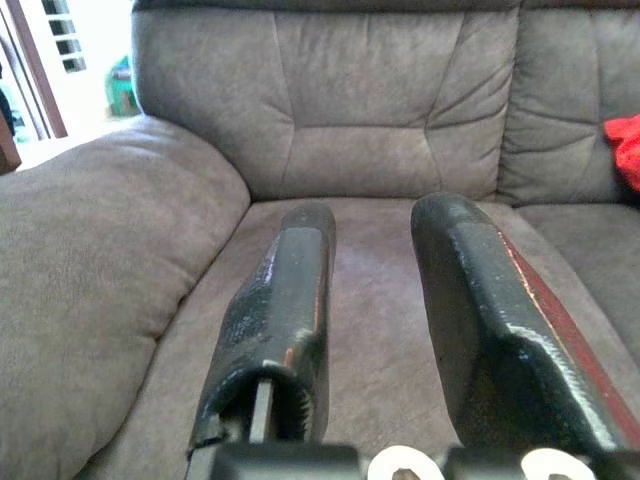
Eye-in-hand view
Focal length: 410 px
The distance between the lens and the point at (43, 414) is 28 cm.
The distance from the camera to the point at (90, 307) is 34 cm.
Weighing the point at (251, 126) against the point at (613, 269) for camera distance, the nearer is the point at (613, 269).
